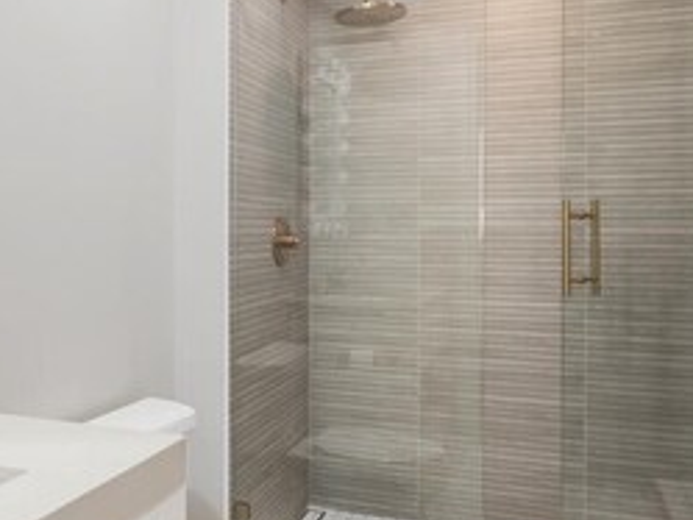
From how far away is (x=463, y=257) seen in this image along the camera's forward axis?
258 centimetres

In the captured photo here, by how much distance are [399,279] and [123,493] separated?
1.61 m

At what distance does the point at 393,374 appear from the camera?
8.60 ft

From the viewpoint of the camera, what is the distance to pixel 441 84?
98.3 inches

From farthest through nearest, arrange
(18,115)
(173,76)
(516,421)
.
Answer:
1. (516,421)
2. (173,76)
3. (18,115)

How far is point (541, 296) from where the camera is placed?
8.96 feet

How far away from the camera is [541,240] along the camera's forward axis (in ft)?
8.89

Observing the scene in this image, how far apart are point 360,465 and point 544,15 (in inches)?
65.5

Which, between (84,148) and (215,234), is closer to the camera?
(84,148)

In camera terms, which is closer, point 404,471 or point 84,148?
point 84,148

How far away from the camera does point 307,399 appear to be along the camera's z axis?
2.66m

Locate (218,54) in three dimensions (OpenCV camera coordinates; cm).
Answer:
(-41, -65, 231)

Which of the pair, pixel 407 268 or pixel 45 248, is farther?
pixel 407 268

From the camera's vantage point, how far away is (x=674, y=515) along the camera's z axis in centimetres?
244

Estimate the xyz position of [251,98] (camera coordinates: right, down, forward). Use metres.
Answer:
(-0.32, -0.53, 2.40)

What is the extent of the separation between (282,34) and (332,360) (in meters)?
1.13

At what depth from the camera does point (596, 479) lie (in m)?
2.53

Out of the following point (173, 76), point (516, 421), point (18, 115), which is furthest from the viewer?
point (516, 421)

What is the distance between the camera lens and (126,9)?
205 centimetres

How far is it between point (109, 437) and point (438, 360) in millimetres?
1532

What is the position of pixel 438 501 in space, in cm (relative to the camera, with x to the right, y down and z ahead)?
(29, 80, 262)

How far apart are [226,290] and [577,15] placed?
1.43 meters

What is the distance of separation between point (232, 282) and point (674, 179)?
4.53 ft
